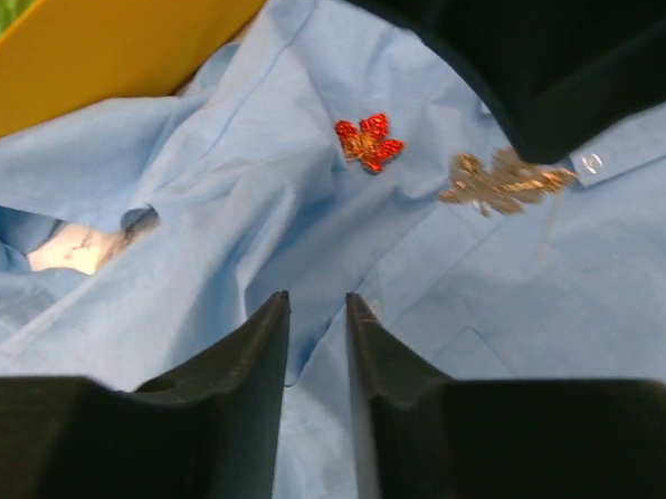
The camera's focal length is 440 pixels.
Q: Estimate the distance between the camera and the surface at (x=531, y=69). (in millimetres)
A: 92 mm
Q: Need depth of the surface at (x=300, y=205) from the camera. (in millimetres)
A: 179 mm
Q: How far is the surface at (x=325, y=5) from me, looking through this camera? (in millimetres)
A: 291 mm
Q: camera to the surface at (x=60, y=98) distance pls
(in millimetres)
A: 276 mm
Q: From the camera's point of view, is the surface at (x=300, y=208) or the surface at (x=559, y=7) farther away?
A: the surface at (x=300, y=208)
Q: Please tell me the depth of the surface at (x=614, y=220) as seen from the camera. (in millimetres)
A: 224 mm
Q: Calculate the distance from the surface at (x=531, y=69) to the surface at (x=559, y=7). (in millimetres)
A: 16 mm
